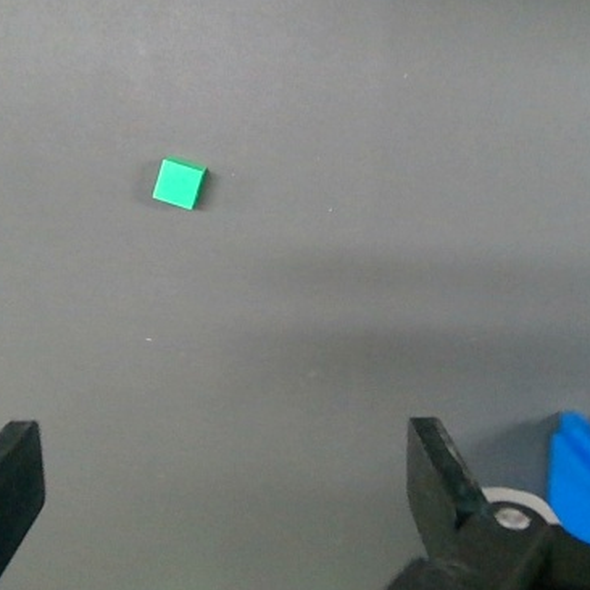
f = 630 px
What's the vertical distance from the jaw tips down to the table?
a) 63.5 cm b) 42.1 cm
b
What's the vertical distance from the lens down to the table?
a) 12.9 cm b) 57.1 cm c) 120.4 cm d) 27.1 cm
b
